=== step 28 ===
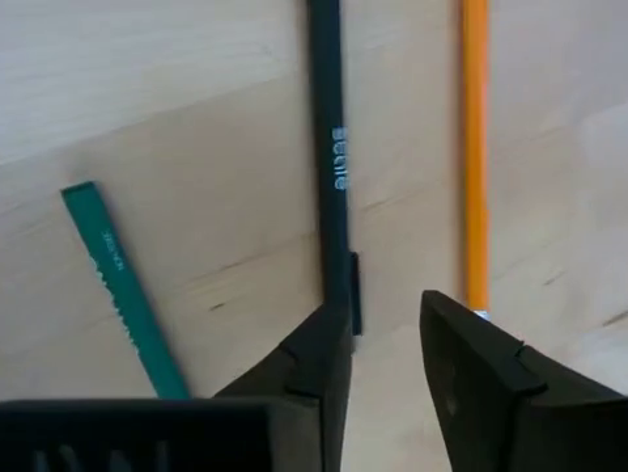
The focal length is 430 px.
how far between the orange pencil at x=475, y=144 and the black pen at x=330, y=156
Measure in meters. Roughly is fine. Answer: Approx. 0.05 m
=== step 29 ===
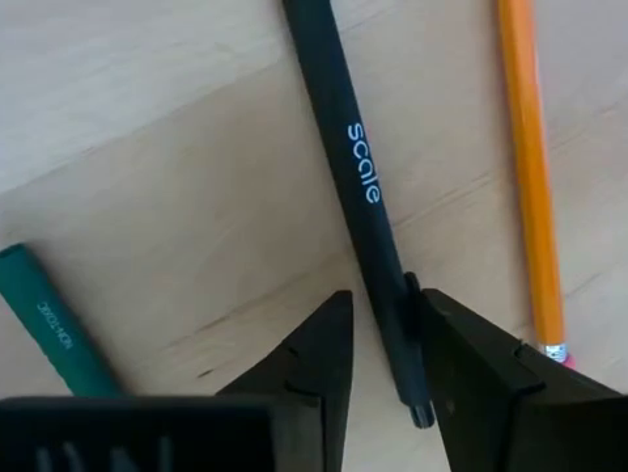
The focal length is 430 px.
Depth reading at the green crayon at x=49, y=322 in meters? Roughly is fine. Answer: Approx. 0.09 m
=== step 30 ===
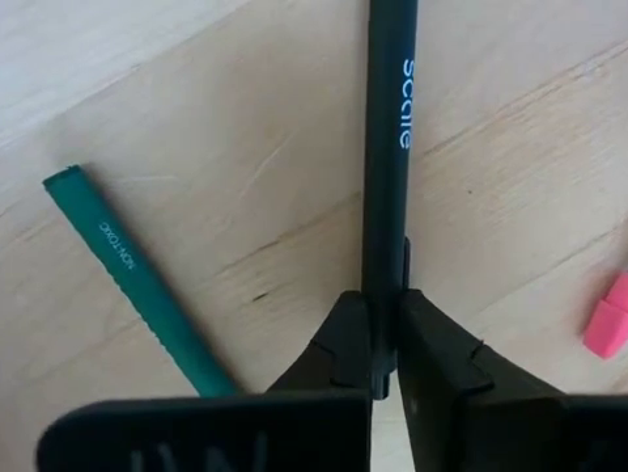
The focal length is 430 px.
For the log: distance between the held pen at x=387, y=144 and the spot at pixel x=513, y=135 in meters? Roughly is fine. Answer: Approx. 0.03 m
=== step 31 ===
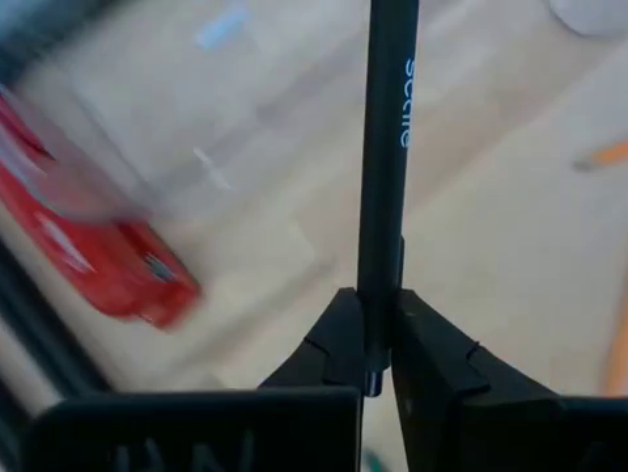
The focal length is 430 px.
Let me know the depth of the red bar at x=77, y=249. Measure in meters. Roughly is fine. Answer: Approx. 0.24 m
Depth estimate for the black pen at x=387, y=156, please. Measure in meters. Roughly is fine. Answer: Approx. 0.09 m
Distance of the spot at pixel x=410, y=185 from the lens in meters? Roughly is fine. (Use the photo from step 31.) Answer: Approx. 0.28 m
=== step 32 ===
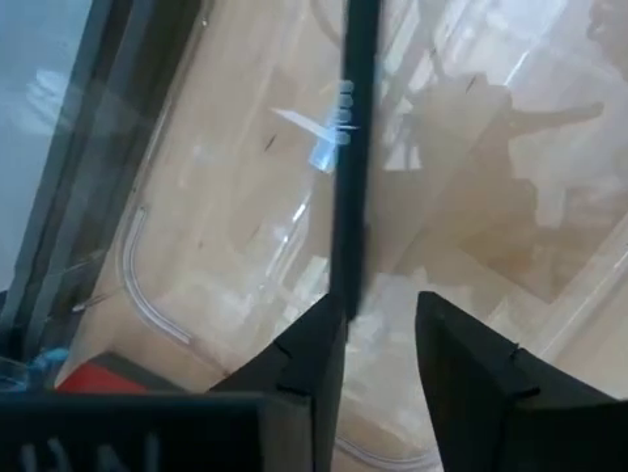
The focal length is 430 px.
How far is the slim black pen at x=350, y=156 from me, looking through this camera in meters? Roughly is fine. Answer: Approx. 0.14 m
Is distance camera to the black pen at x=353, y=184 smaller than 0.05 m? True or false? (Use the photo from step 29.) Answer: False
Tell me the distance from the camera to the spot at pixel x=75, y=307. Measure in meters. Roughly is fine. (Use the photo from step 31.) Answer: Approx. 0.29 m
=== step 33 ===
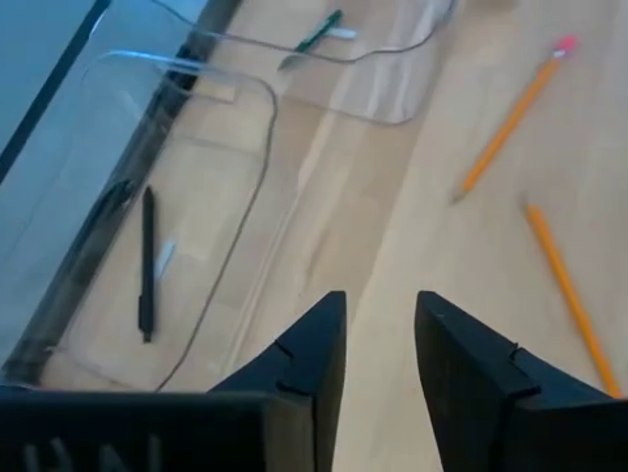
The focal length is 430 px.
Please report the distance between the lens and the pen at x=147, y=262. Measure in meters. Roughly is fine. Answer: Approx. 0.39 m
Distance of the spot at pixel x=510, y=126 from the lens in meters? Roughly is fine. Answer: Approx. 0.36 m
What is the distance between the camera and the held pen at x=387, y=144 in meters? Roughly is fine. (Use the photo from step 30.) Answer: Approx. 0.09 m
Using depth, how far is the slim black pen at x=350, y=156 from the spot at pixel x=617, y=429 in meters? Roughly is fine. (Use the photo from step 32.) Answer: Approx. 0.11 m
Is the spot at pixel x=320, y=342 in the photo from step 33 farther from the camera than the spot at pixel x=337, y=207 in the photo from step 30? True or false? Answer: False
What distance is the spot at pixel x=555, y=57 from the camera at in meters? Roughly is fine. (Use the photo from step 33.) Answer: Approx. 0.38 m
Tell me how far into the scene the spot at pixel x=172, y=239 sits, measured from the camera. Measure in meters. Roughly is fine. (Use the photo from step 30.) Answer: Approx. 0.10 m
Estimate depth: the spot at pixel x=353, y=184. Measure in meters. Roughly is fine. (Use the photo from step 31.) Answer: Approx. 0.28 m
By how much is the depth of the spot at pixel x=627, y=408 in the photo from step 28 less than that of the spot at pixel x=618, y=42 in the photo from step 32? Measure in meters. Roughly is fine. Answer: 0.07 m
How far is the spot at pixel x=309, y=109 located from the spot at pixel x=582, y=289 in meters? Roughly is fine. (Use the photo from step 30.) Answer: Approx. 0.09 m
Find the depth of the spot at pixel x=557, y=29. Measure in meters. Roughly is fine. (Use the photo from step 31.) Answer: Approx. 0.28 m
